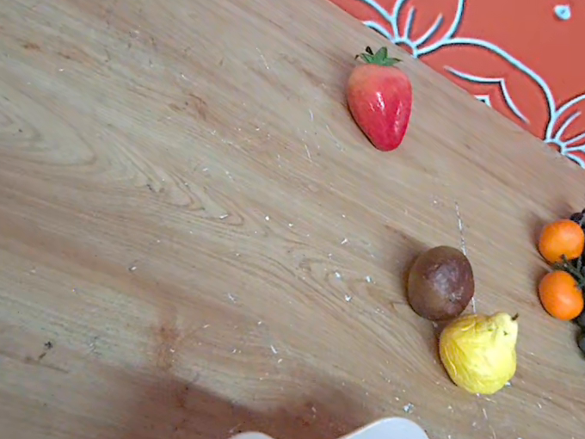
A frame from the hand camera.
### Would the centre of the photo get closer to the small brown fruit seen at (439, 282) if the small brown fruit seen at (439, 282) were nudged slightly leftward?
yes

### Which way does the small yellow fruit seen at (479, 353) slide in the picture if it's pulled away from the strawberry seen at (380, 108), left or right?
right

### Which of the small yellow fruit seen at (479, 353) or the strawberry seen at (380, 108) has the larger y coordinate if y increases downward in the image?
the small yellow fruit

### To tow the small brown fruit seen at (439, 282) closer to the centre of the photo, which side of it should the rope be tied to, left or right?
left

